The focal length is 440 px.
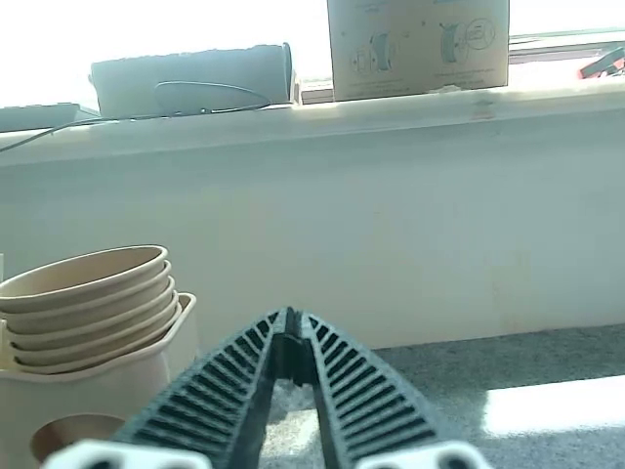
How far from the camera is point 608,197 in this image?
1.576 ft

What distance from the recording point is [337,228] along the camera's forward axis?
48.0 centimetres

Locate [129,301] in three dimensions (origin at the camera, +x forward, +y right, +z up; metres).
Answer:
(0.190, -0.083, -0.029)

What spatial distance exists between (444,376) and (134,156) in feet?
1.267

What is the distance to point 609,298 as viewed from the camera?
507 mm

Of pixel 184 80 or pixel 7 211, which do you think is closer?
pixel 184 80

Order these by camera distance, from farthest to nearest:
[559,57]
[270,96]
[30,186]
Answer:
[559,57] → [30,186] → [270,96]

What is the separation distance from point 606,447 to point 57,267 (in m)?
0.388

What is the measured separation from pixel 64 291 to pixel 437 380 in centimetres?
35.5

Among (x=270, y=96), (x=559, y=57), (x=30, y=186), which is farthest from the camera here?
(x=559, y=57)

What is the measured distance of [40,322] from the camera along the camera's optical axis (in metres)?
0.177

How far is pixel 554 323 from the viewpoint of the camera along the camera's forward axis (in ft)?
1.682

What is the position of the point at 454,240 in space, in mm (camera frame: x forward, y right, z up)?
(487, 145, -6)

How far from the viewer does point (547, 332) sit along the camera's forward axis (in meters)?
0.508

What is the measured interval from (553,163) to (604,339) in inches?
7.90

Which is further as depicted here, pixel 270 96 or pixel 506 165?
pixel 506 165

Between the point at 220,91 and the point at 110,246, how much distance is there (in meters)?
0.208

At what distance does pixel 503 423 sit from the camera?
361 millimetres

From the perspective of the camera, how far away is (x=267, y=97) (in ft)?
1.357

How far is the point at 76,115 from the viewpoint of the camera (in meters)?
0.437

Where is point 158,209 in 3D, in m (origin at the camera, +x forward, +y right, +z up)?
(0.470, -0.175, 0.027)

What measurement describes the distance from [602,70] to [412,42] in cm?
22.3
